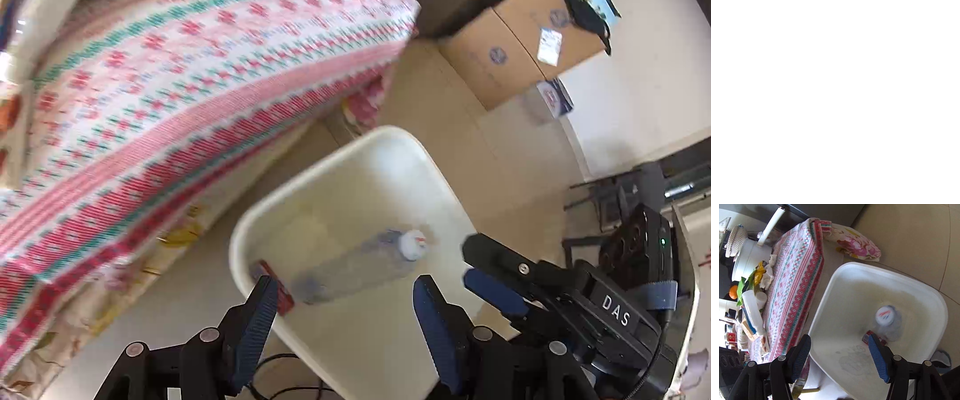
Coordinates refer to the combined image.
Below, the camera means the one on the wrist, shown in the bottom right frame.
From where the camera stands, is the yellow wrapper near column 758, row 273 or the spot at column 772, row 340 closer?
spot at column 772, row 340

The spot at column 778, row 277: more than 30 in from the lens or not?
no

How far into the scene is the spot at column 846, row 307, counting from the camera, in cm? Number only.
28.0

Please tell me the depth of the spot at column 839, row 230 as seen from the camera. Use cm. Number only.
27.4

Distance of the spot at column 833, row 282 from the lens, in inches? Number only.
9.1

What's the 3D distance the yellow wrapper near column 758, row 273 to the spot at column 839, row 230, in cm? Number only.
32.1

